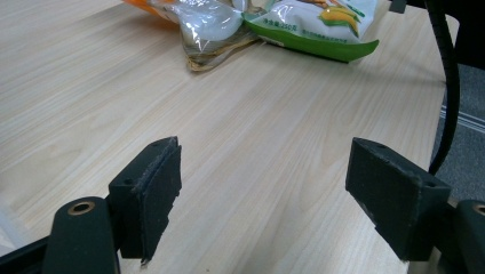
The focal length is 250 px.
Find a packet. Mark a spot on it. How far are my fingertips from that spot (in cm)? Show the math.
Where the fingertips would meet: at (263, 153), depth ≈ 11.4 cm
Packet: at (316, 26), depth ≈ 25.0 cm
Forward = object depth - fingertip depth = 25.0 - 11.4 = 13.6 cm
Right of the fingertips ≈ 6.5 cm
Down from the fingertips ≈ -11.9 cm
Total distance = √(forward² + right² + down²) = √(13.6² + 6.5² + (-11.9)²) = 19.2 cm
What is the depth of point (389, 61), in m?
0.28
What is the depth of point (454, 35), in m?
0.32
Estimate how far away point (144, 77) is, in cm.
25.7
